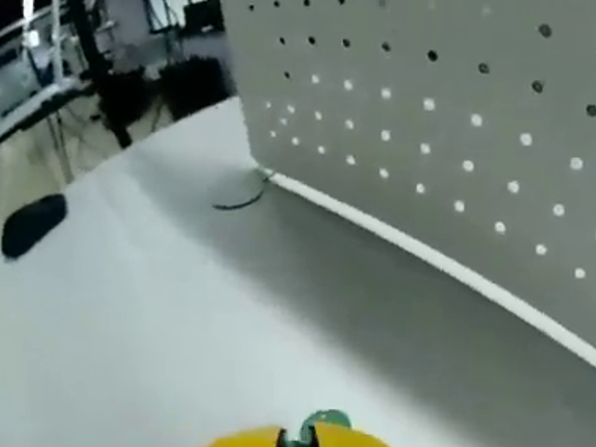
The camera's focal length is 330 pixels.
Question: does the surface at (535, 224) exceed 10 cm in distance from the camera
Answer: yes

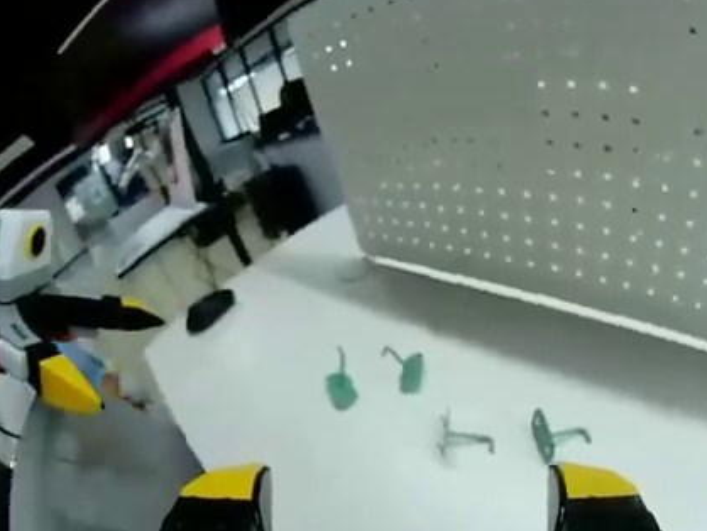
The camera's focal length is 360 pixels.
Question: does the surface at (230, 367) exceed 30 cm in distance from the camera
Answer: yes

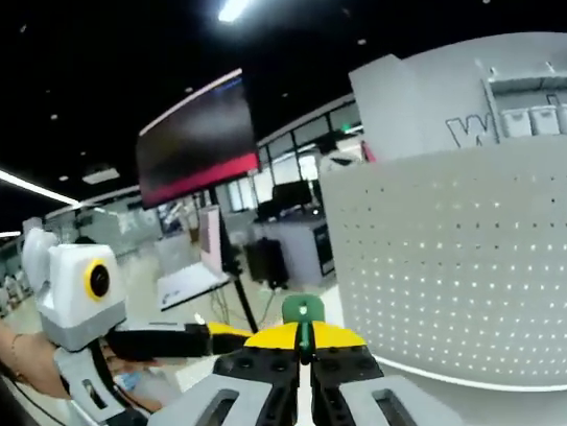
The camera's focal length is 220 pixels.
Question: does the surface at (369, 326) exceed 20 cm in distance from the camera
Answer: yes

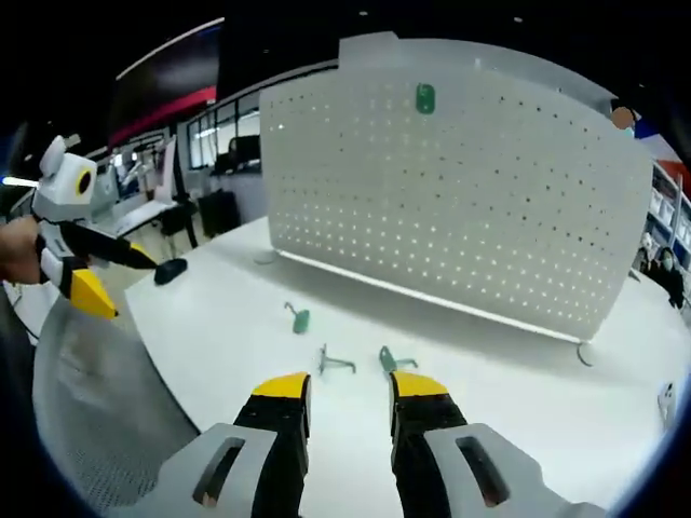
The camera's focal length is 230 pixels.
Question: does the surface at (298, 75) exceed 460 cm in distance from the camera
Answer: no

